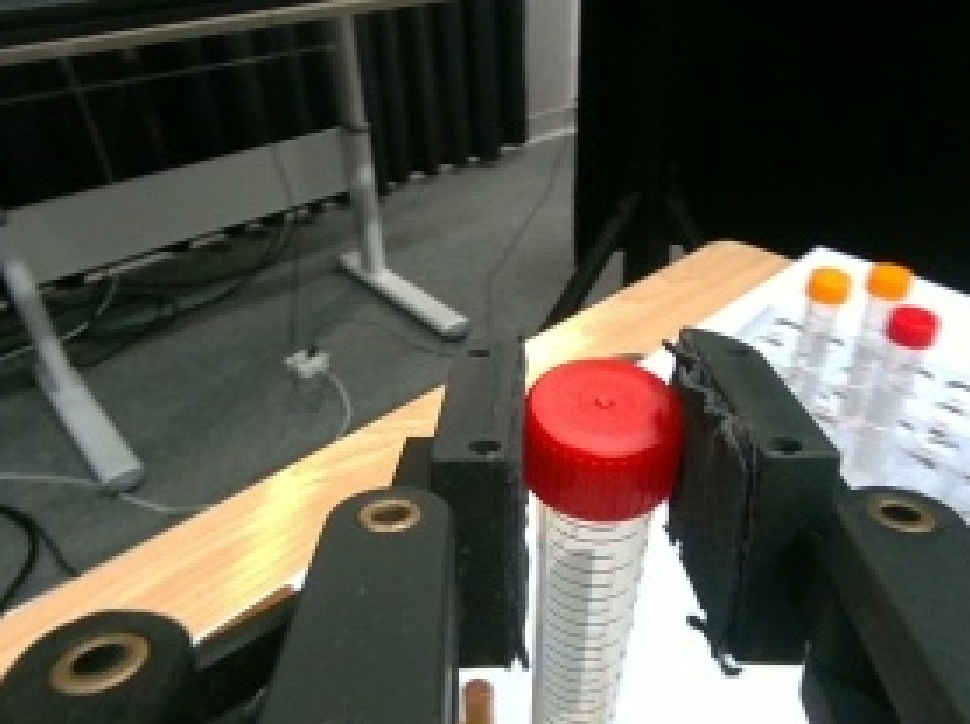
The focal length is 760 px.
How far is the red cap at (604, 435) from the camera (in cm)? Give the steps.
Real size ≈ 1.9 cm
Edges: (604, 362), (604, 519)
Apparent size = 519 − 362 = 157 px
Depth = focal length × real size ÷ apparent size = 760 × 1.9 ÷ 157 = 9.2 cm
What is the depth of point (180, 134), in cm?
191.2
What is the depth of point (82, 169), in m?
1.763
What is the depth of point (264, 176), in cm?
168.6
